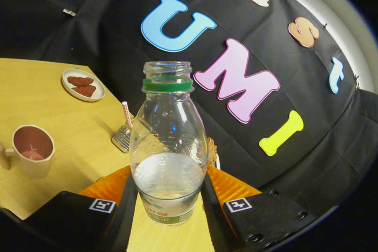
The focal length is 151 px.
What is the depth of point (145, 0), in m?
0.65
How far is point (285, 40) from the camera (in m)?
0.55
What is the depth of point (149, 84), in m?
0.09
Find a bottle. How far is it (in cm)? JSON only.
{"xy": [168, 140], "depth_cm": 9.3}
